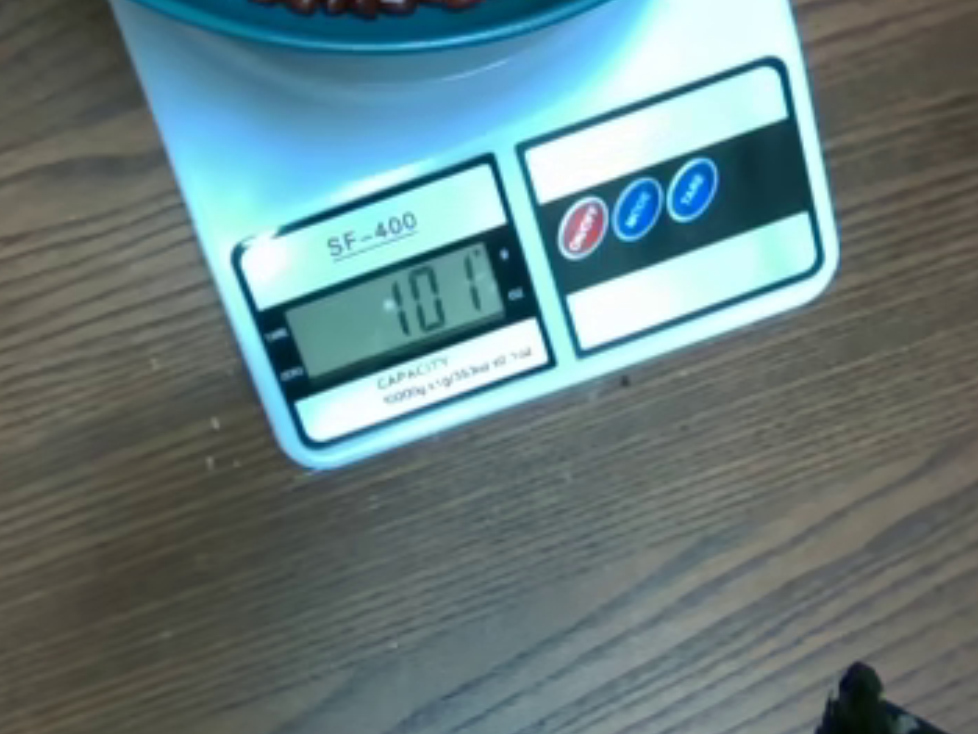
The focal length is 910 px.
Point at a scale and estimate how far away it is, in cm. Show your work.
Position in the image: (504, 215)
Edge pixels: (201, 238), (808, 86)
Size in pixels = sqrt((808 - 201)^2 + (238 - 86)^2) = 626 px
Real size: about 15.3 cm
Depth = focal length * real size / size in pixels = 910 * 15.3 / 626 = 22.2 cm
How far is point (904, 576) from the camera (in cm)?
26.2
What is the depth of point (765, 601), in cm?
26.1
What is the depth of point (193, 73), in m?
0.212
